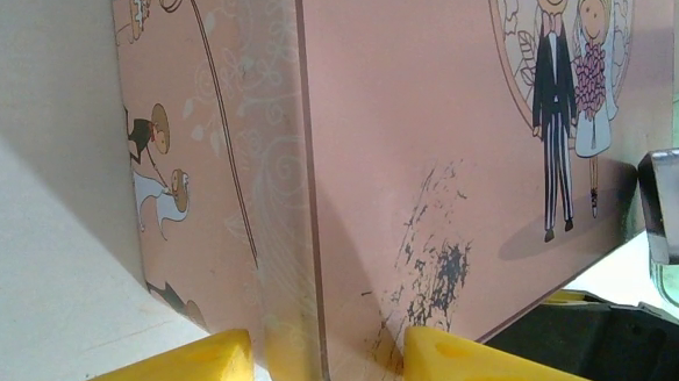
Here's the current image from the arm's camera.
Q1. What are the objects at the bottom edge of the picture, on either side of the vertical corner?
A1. They are the yellow fingers of my gripper.

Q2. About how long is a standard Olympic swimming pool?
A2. About 50 metres

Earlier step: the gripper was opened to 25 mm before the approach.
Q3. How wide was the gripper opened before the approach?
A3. It was opened to 25 mm.

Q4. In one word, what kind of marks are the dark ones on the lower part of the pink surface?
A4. Scratches

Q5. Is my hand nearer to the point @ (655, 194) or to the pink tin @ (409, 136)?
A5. pink tin

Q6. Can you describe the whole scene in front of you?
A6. My yellow gripper fingers are close to a pink box-like object decorated with cartoon wedding couples, and its paint is worn in one area. A pale surface is on the left, and there are a dark object and part of a shiny metallic item on the right.

